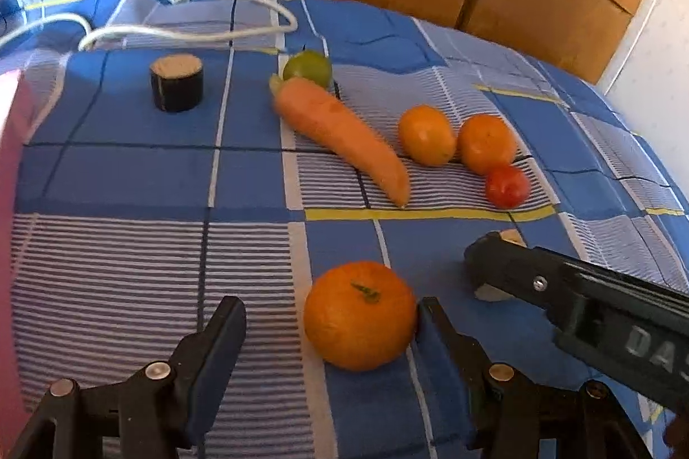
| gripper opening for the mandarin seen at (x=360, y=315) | 38 millimeters. |
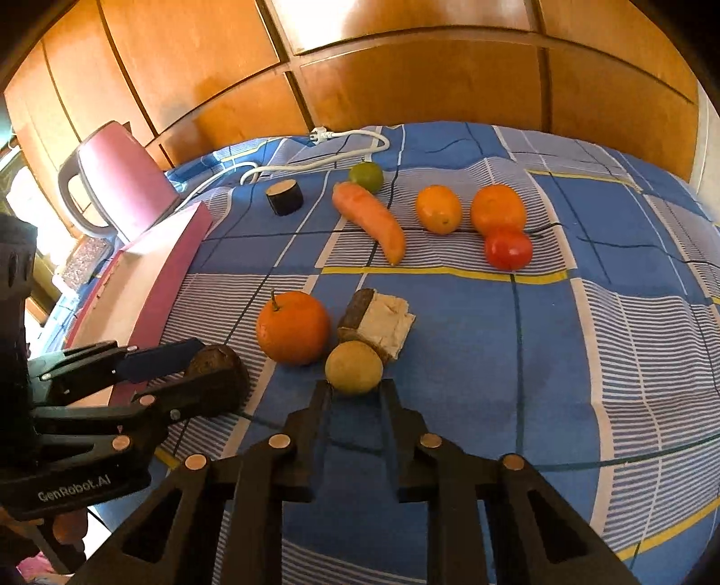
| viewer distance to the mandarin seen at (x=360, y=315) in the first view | 103 millimeters. |
